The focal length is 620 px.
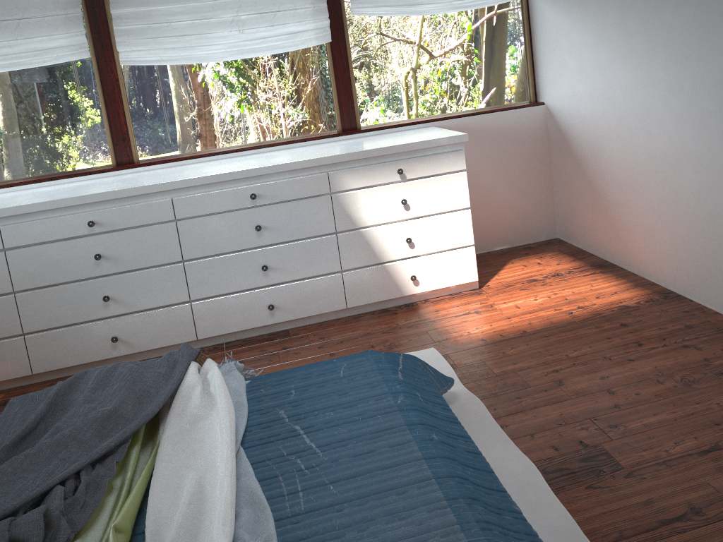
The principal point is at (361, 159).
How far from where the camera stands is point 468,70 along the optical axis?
13.2 feet

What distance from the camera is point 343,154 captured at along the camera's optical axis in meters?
3.16

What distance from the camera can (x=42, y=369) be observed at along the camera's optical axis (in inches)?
117

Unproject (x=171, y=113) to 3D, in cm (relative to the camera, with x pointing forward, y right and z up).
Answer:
(365, -112, 27)

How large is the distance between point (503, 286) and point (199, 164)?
184 cm

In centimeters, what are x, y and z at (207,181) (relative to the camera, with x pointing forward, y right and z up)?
(303, -76, -11)

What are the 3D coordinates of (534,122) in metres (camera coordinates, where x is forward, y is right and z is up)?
(4.02, 1.13, 0.24)

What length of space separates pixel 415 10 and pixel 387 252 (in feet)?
4.96

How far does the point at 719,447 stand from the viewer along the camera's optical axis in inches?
75.5

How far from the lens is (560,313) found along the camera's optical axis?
3.00m

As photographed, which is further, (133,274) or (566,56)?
(566,56)

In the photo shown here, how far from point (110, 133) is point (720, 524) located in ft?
10.8

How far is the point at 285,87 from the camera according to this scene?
3770mm

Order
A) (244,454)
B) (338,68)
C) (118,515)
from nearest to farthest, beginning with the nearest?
(118,515) < (244,454) < (338,68)

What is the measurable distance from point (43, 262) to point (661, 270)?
305 centimetres

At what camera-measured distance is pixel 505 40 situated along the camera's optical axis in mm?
4041

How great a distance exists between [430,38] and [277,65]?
39.0 inches

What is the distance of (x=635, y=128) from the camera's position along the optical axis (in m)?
3.17

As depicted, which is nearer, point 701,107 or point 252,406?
point 252,406

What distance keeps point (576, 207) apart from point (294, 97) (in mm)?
1888

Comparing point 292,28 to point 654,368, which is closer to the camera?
point 654,368

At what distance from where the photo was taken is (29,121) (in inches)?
137

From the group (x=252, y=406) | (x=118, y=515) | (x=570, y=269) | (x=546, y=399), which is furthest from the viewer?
(x=570, y=269)
